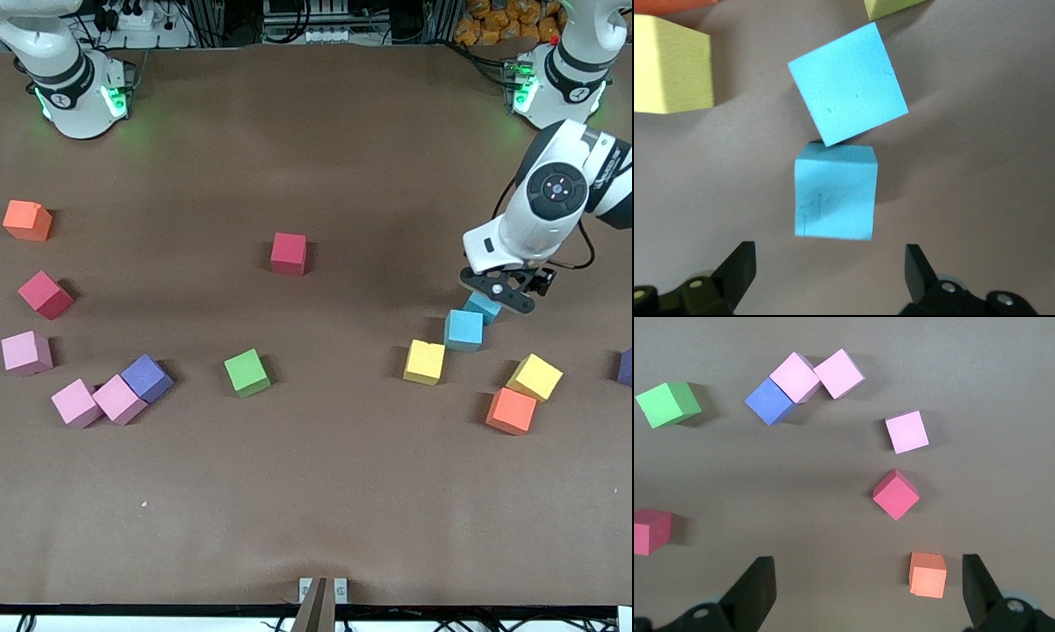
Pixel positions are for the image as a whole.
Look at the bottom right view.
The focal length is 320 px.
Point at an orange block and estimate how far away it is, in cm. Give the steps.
Position in the image: (929, 574)
Edges: (909, 572), (946, 577)
Size in pixels = sqrt((946 - 909)^2 + (577 - 572)^2) = 37 px
Physical size ≈ 6.9 cm
Depth = focal length * physical size / size in pixels = 320 * 6.9 / 37 = 59.7 cm
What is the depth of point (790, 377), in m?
0.525
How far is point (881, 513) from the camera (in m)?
0.628
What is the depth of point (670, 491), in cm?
61.8
